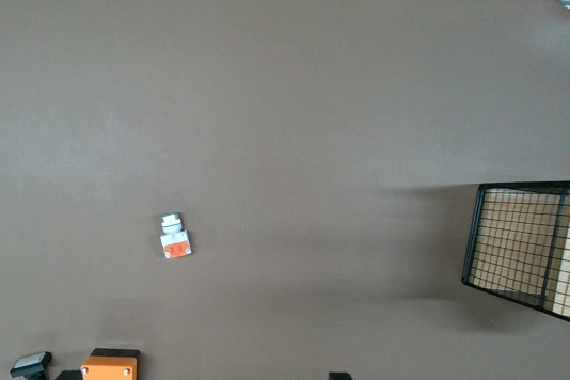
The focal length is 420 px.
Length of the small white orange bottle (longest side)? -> 2.5 in
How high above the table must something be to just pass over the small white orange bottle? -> 0.9 in
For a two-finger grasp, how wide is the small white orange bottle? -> 1.6 in
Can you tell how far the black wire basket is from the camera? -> 21.5 in
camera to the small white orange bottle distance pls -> 23.4 in
